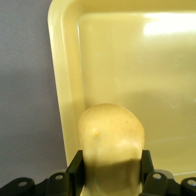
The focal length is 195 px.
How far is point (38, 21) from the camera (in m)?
0.22
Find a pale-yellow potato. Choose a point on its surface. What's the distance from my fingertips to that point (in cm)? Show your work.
Where the fingertips would meet: at (113, 169), depth ≈ 16.4 cm
Pale-yellow potato: at (110, 146), depth ≈ 14.1 cm
Forward = object depth − fingertip depth = 14.1 − 16.4 = -2.3 cm
Right of the fingertips ≈ -0.1 cm
Down from the fingertips ≈ -2.6 cm
Distance = √(forward² + right² + down²) = √((-2.3)² + (-0.1)² + (-2.6)²) = 3.5 cm
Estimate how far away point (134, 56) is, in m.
0.24
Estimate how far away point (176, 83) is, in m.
0.25
